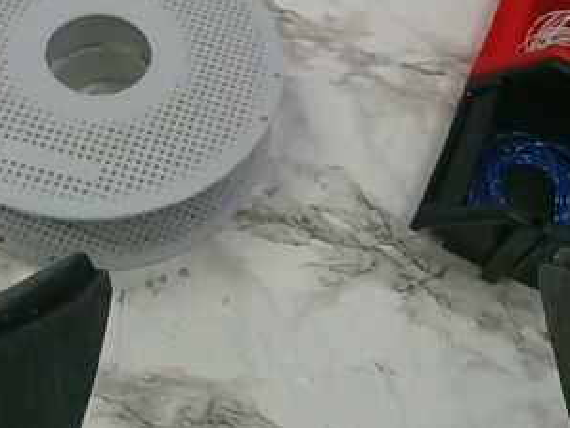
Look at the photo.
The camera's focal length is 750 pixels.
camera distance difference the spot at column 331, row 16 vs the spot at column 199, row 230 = 0.089 meters
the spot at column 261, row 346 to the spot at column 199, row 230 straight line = 0.077 meters
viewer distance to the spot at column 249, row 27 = 0.430 meters
